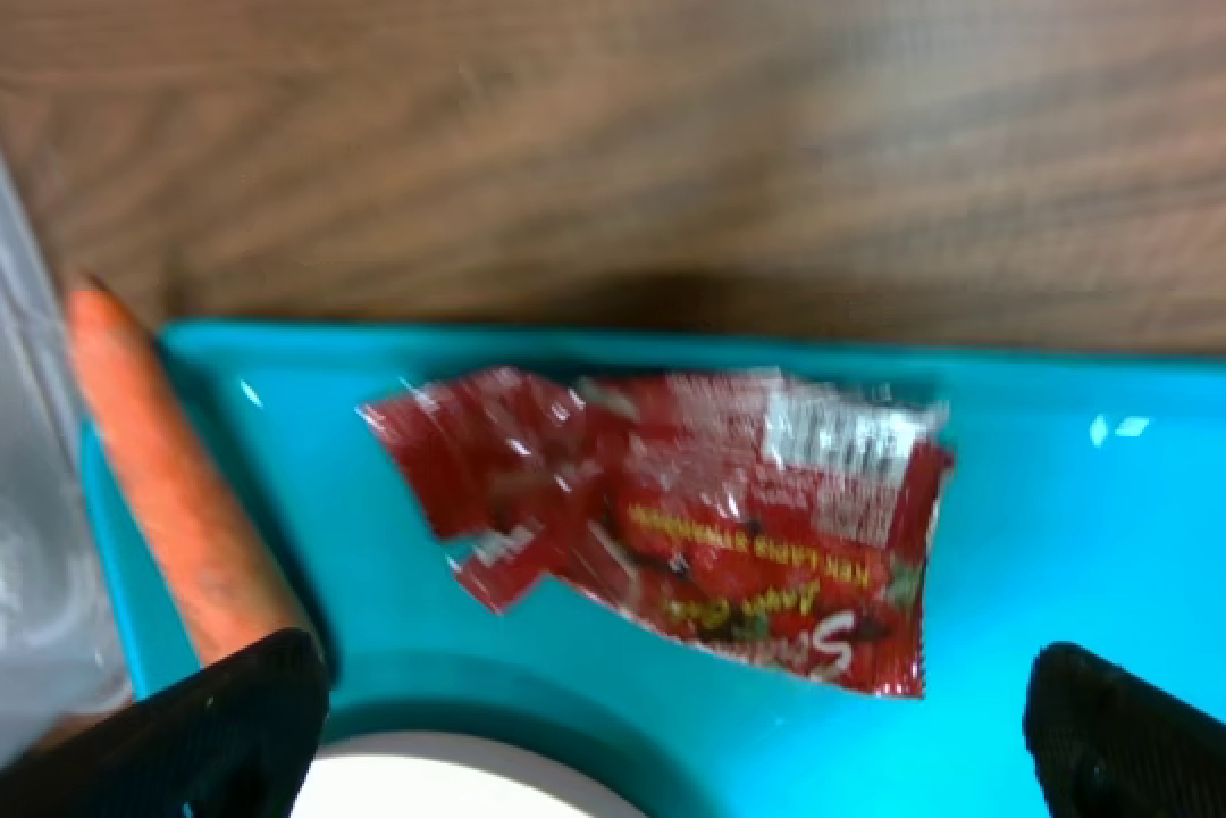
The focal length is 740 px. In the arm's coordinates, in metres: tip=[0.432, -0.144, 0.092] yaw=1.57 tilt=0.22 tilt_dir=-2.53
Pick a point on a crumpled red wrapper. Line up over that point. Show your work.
Crumpled red wrapper: pixel (677, 523)
Where the gripper would land: (718, 470)
Error right in the image: about -0.009 m
Error up in the image: about -0.013 m
Image right, in the arm's axes = (cos(yaw), sin(yaw)) = (cos(1.57), sin(1.57)) = (0.001, 1.000)
Image up, in the arm's axes = (-sin(yaw), cos(yaw)) = (-1.000, 0.001)
Move = error right * image right + error up * image up = -0.009 * (0.001, 1.000) + (-0.013) * (-1.000, 0.001) = (0.013, -0.009) m
New position = tip + move = (0.432, -0.144) + (0.013, -0.009) = (0.445, -0.153) m
Length of the move = sqrt(0.013^2 + (-0.009)^2) = 0.016 m
Lined up already (within 0.02 m)? 0.016 < 0.02, so yes
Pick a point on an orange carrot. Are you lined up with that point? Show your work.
Orange carrot: pixel (166, 512)
Where the gripper would land: (718, 470)
Error right in the image: about -0.135 m
Error up in the image: about -0.015 m
Image right, in the arm's axes = (cos(yaw), sin(yaw)) = (cos(1.57), sin(1.57)) = (0.001, 1.000)
Image up, in the arm's axes = (-sin(yaw), cos(yaw)) = (-1.000, 0.001)
Move = error right * image right + error up * image up = -0.135 * (0.001, 1.000) + (-0.015) * (-1.000, 0.001) = (0.015, -0.135) m
New position = tip + move = (0.432, -0.144) + (0.015, -0.135) = (0.447, -0.279) m
Length of the move = sqrt(0.015^2 + (-0.135)^2) = 0.136 m
Lined up (within 0.02 m)? 0.136 >= 0.02, so no
